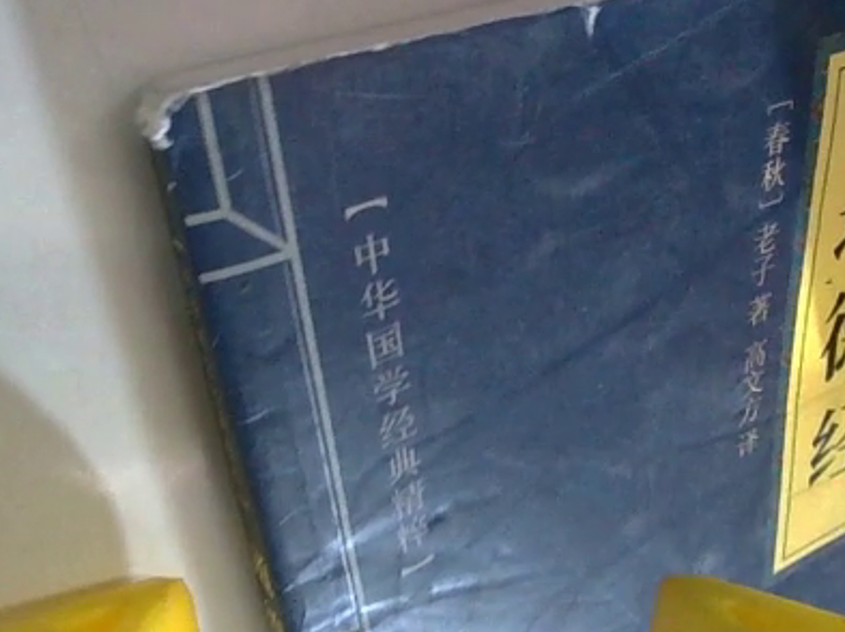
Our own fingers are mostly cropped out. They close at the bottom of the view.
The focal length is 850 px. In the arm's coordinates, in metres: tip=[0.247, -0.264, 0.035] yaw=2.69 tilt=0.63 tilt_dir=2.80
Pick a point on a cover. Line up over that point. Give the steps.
Cover: pixel (538, 437)
Going straight down, the gripper lands at: (378, 577)
Gap right in the picture ~ 0.022 m
Gap up in the picture ~ 0.012 m
Picture right, in the arm's axes = (cos(yaw), sin(yaw)) = (cos(2.69), sin(2.69)) = (-0.900, 0.436)
Picture up, in the arm's axes = (-sin(yaw), cos(yaw)) = (-0.436, -0.900)
Move = gap right * picture right + gap up * picture up = 0.022 * (-0.900, 0.436) + 0.012 * (-0.436, -0.900) = (-0.025, -0.001) m
Target = tip + move = (0.247, -0.264) + (-0.025, -0.001) = (0.222, -0.265) m
Length of the move = sqrt((-0.025)**2 + (-0.001)**2) = 0.025 m
Lined up before moving (within 0.02 m)? 0.025 >= 0.02, so no
